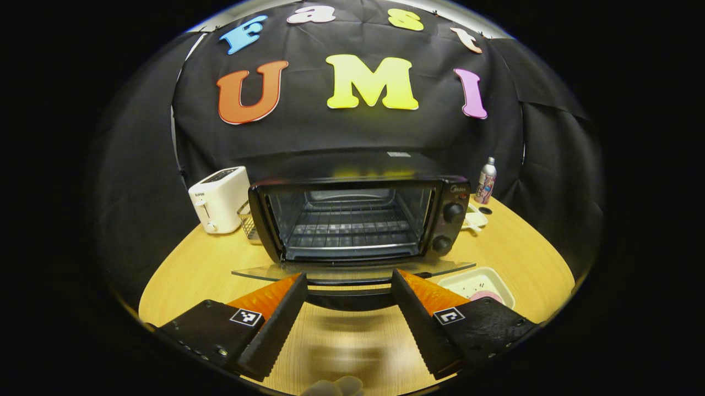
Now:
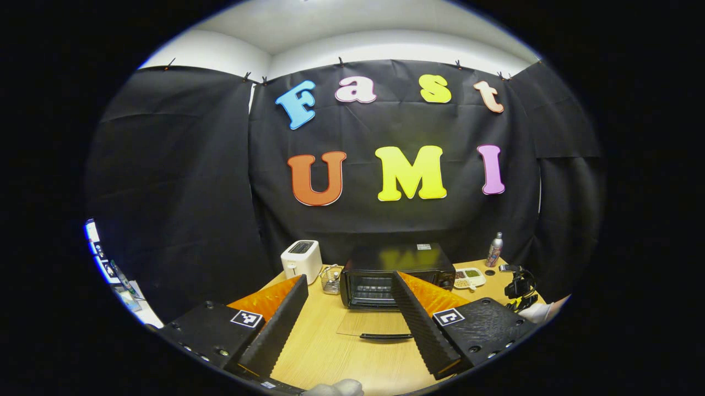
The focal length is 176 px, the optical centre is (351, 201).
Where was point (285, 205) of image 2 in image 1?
[210, 132]
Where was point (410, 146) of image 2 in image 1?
[371, 55]
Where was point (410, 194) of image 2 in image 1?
[370, 102]
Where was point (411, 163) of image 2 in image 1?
[372, 70]
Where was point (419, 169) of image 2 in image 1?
[383, 77]
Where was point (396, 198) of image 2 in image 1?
[352, 105]
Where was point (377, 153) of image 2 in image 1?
[328, 59]
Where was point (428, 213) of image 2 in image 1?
[395, 127]
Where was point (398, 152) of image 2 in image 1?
[355, 59]
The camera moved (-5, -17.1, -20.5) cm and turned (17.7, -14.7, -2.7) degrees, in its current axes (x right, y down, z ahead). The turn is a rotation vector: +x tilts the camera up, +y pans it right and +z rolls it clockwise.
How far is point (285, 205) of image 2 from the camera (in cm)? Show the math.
In image 1: (210, 132)
Lens distortion: too large to triangulate
Depth ≈ 86.5 cm
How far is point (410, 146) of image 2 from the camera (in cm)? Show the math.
In image 1: (371, 55)
Lens distortion: too large to triangulate
Depth ≈ 77.7 cm
